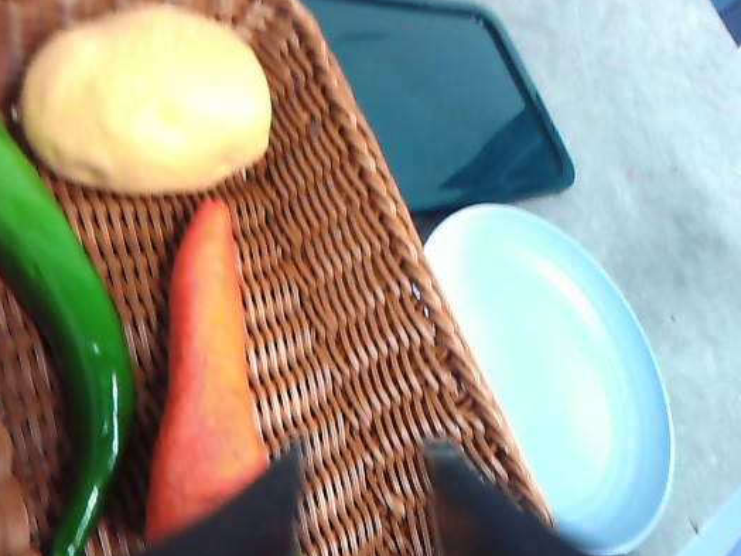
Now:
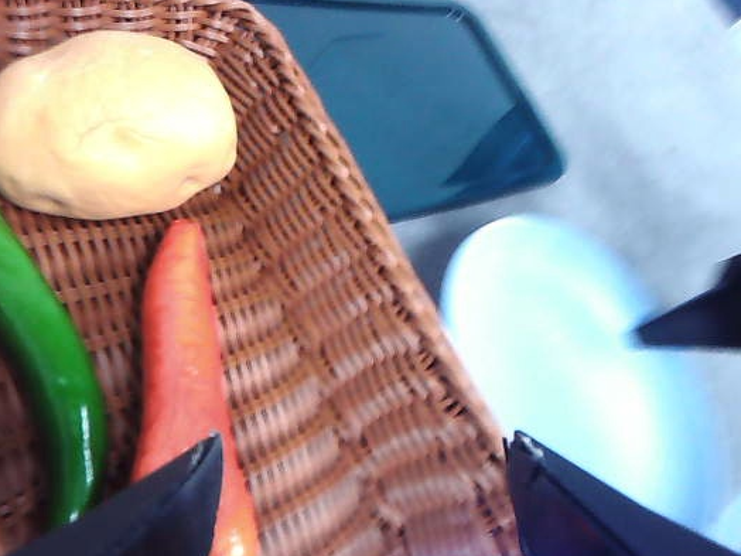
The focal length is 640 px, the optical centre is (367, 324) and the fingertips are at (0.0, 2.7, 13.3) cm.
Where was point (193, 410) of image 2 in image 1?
[220, 387]
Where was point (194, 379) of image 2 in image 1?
[222, 357]
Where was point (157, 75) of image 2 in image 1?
[202, 55]
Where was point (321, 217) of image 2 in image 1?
[346, 207]
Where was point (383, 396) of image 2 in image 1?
[396, 387]
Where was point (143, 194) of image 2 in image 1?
[179, 172]
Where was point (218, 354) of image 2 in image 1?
[242, 334]
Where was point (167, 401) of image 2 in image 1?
[195, 376]
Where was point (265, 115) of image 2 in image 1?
[296, 103]
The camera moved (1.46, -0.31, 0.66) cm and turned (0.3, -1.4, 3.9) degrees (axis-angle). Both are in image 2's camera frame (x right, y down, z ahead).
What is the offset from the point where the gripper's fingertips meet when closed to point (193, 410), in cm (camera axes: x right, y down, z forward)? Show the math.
Match in image 1: (220, 387)
Lens distortion: small
With the camera's turn undone = (220, 387) rotated by (-0.3, 1.4, -3.9) degrees = (241, 399)
Disparity in x = 241 - 193 = 48 px
Pixels from centre = 241 - 367 = -126 px
Depth = (focal length × move right - pixels from centre × move ahead) / disparity = (640 × 1.46 - (-126) × 0.66) / 48 = (934.4 - (-83.16)) / 48 = 1017.56 / 48 = 21.2 cm
Right of the camera = (x - centre x) × depth / focal length = (193 - 367) × 21.2 / 640 = -5.8 cm
Down from the camera = (y - centre y) × depth / focal length = (410 - 324) × 21.2 / 640 = 2.8 cm
Offset = (right, down, depth) - fingertips = (-5.8, 2.8, 21.2) - (0.0, 2.7, 13.3) = (-5.8, 0.1, 7.9) cm
Between the fingers? no
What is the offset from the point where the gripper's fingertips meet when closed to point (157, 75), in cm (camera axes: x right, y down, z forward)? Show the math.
Match in image 1: (202, 55)
Lens distortion: small
With the camera's turn undone = (202, 55) rotated by (-0.3, 1.4, -3.9) degrees = (201, 72)
Disparity in x = 201 - 157 = 44 px
Pixels from centre = 201 - 367 = -166 px
Depth = (focal length × move right - pixels from centre × move ahead) / disparity = (640 × 1.46 - (-166) × 0.66) / 44 = (934.4 - (-109.56)) / 44 = 1043.96 / 44 = 23.7 cm
Right of the camera = (x - centre x) × depth / focal length = (157 - 367) × 23.7 / 640 = -7.8 cm
Down from the camera = (y - centre y) × depth / focal length = (75 - 324) × 23.7 / 640 = -9.2 cm
Offset = (right, down, depth) - fingertips = (-7.8, -9.2, 23.7) - (0.0, 2.7, 13.3) = (-7.8, -11.9, 10.4) cm
Between the fingers? no
